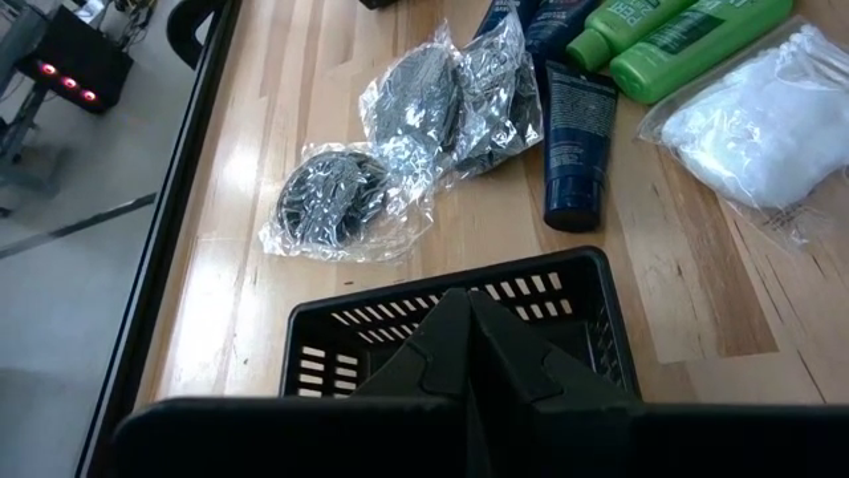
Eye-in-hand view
Looking at the image, is the tube at <581, 104> situated on the gripper's left or right?

Right.

Looking at the image, is the basket at <349, 329> situated on the gripper's left or right?

Left.

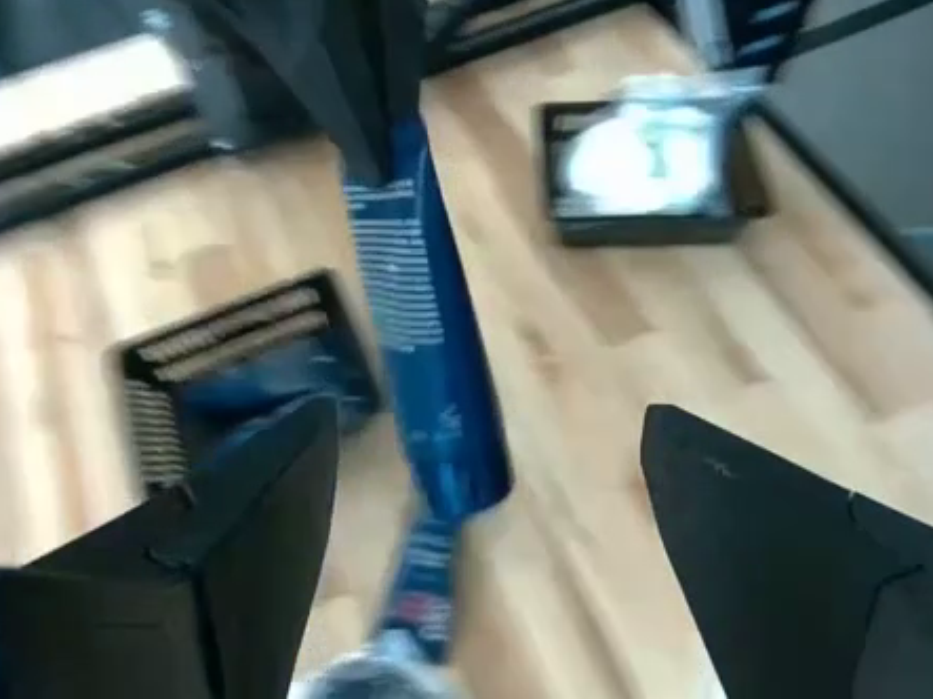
Looking at the image, is the blue tube at <430, 342> situated on the gripper's left or right?

Left.

